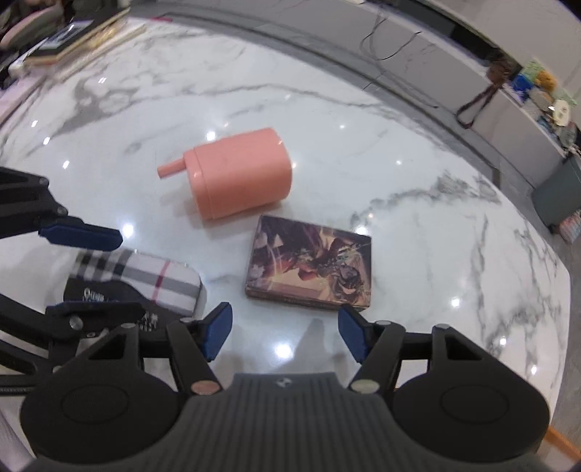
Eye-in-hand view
Along the camera's viewing axis, the surface at <190, 324> is 10.0 centimetres out.
The depth of the surface at <434, 288> is 22.3 centimetres.
From the viewpoint of this photo, the surface at <106, 58> is 31.5 centimetres away.
